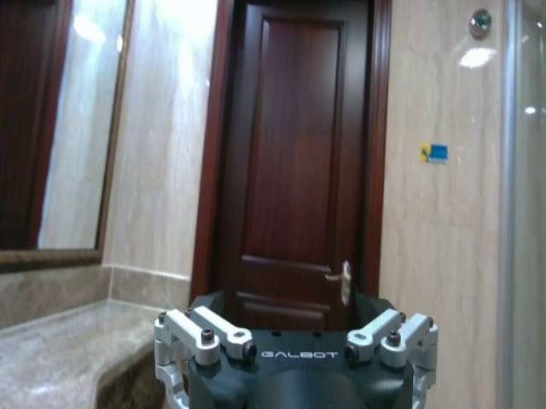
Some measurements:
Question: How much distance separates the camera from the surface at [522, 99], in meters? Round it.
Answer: 1.18 meters

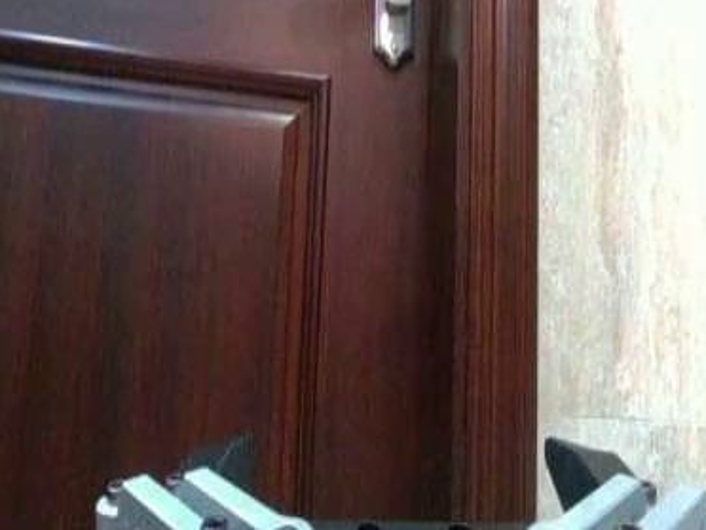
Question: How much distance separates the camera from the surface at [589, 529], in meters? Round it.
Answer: 0.14 meters

